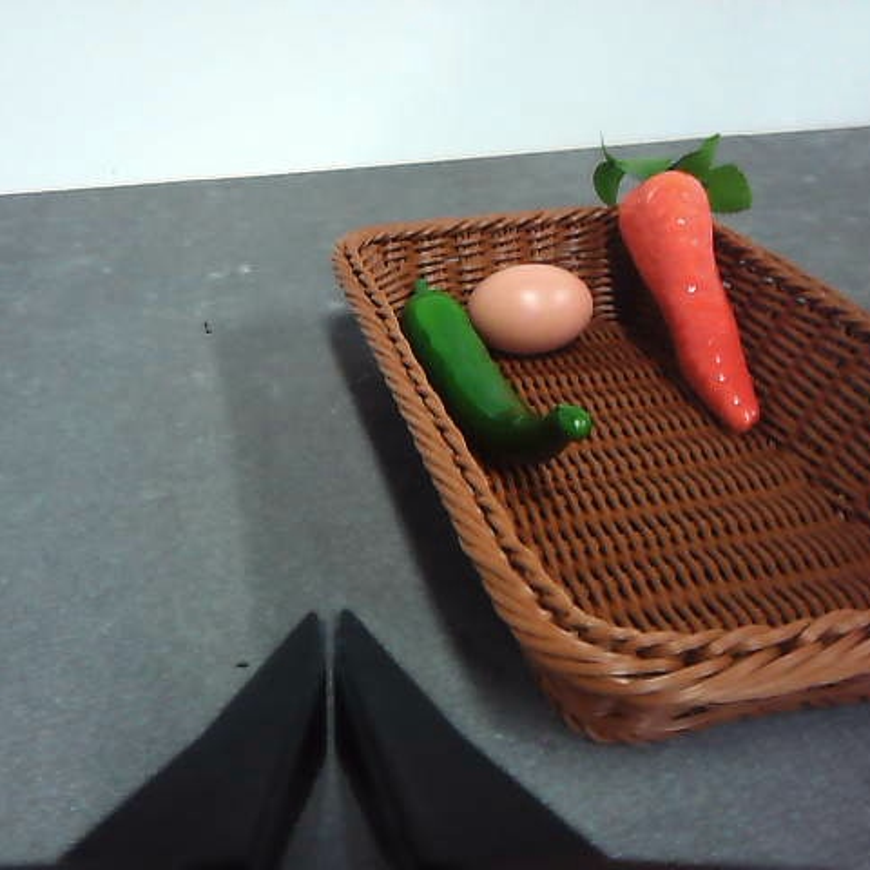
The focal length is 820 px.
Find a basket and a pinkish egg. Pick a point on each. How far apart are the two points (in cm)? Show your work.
Basket: pixel (463, 526), depth ≈ 22.8 cm
Pinkish egg: pixel (533, 305), depth ≈ 38.5 cm
Offset across the image ≈ 10.4 cm
Depth offset = 38.5 - 22.8 = 15.7 cm
Distance = √(offset across the image² + depth offset²) = √(10.4² + 15.7²) = 18.8 cm
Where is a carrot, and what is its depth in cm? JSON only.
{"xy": [689, 292], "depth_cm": 37.0}
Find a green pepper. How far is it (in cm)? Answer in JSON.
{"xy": [479, 376], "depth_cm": 34.1}
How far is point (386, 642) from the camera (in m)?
0.274
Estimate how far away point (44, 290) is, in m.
0.518
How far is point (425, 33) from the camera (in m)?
0.671
